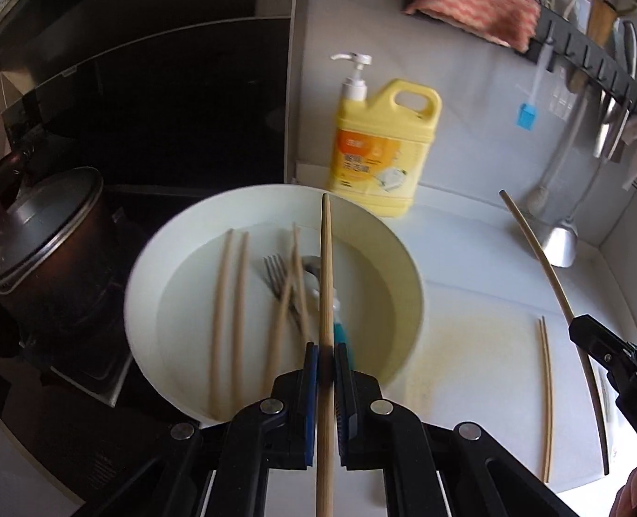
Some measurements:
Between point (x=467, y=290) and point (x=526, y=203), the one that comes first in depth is point (x=467, y=290).
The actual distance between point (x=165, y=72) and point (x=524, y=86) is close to 0.548 m.
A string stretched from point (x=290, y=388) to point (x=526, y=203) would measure 0.570 m.
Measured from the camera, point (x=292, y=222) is 0.377 m away.
